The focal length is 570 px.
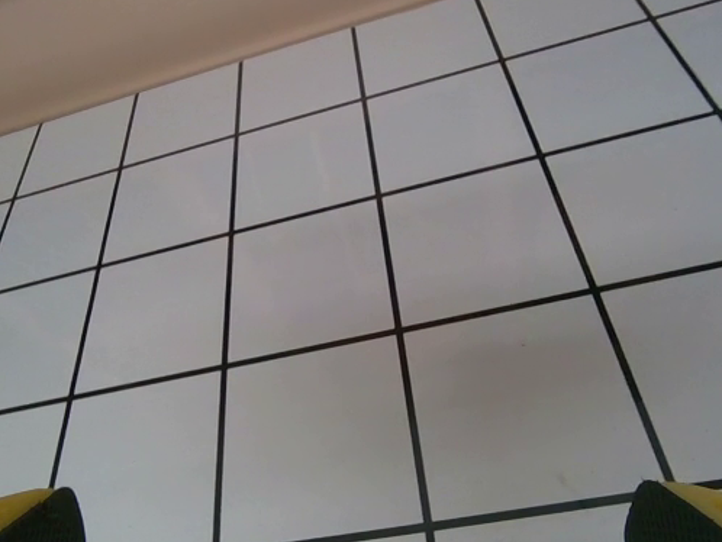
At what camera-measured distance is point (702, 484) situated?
22.6 cm

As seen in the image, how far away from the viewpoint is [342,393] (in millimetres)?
288

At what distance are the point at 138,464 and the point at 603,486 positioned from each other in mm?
225

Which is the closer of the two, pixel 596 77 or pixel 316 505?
pixel 316 505

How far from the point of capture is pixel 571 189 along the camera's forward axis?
33.0 cm

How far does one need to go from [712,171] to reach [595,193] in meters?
0.060

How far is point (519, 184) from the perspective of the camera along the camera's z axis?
341 mm

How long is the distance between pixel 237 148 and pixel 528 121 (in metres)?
0.207

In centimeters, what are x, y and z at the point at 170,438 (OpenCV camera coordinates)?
(-10.2, 8.9, 29.6)

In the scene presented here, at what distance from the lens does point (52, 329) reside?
1.199ft

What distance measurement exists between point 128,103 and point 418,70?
25.9cm

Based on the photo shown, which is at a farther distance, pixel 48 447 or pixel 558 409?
pixel 48 447

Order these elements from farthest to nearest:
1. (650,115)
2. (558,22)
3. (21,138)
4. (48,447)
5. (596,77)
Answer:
(21,138)
(558,22)
(596,77)
(650,115)
(48,447)

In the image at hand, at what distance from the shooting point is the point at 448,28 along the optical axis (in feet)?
1.482

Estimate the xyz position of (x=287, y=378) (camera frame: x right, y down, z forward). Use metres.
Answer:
(-0.039, 0.058, 0.301)

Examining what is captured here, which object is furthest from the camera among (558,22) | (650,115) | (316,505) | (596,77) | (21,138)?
(21,138)

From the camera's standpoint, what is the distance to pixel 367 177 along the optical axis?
37.6 cm

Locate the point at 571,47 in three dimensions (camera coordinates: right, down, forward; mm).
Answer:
(144, -152, 403)

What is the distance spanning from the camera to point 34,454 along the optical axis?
311 mm

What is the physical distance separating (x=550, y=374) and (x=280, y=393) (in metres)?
0.135

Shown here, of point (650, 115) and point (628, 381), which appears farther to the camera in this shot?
point (650, 115)

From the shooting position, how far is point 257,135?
433mm

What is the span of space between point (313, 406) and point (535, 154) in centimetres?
20.1
